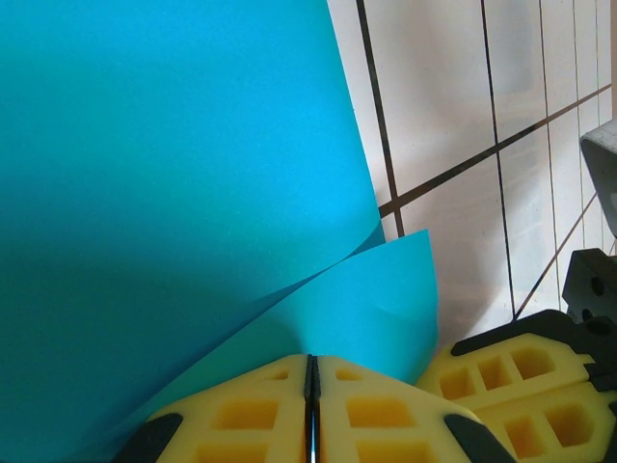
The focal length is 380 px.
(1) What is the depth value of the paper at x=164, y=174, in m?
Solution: 0.068 m
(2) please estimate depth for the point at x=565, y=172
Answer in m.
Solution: 0.300 m
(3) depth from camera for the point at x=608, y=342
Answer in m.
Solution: 0.111 m
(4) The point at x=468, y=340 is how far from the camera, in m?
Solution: 0.132 m
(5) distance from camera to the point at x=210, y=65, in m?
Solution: 0.076 m
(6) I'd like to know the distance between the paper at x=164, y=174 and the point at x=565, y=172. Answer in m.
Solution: 0.330 m
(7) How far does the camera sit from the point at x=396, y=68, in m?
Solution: 0.128 m
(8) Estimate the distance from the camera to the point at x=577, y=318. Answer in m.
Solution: 0.142 m
